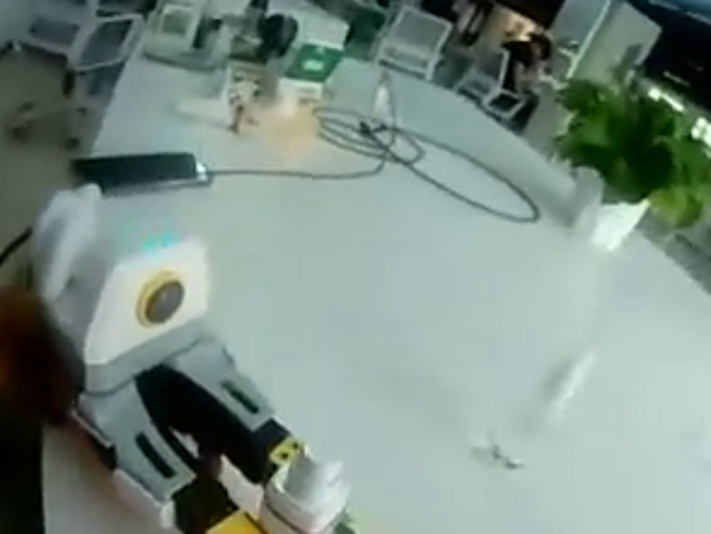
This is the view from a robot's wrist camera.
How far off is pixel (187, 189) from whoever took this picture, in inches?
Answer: 21.5 in.
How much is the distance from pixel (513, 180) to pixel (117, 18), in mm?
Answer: 1969 mm.
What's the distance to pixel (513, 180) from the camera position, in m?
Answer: 1.102 m.
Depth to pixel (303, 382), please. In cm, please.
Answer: 36.5 cm.
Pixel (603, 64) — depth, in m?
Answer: 4.334 m.
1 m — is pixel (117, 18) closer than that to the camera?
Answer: No.
